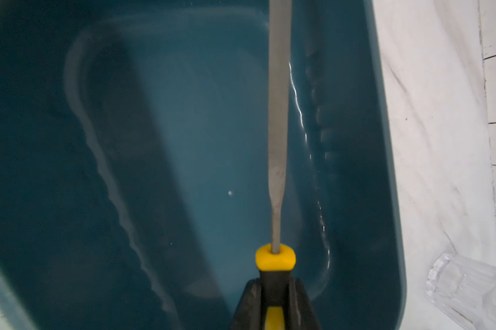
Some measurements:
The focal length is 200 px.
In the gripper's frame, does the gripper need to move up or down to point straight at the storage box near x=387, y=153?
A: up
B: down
A
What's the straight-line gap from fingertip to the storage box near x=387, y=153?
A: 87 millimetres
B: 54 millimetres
A
